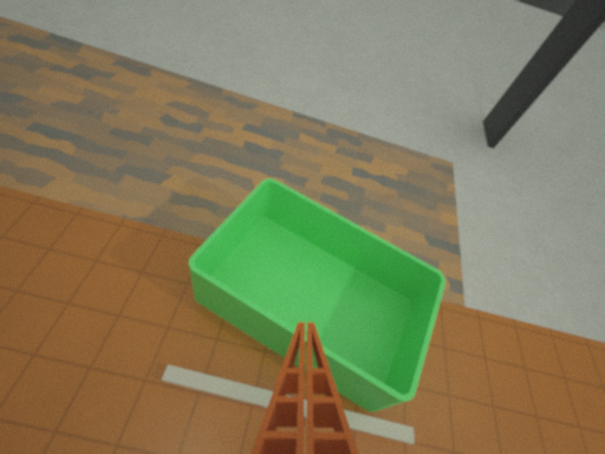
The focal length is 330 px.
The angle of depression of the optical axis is 53 degrees.
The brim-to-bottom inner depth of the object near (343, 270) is 6 cm.
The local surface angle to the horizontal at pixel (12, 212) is 0 degrees.
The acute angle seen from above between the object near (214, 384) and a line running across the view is 11 degrees.
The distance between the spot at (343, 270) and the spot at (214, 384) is 16 cm.
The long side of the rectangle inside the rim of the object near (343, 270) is 19 cm.
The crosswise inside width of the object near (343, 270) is 11 cm.
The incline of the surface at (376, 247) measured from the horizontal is 89 degrees.
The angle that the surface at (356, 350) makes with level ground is 0 degrees.
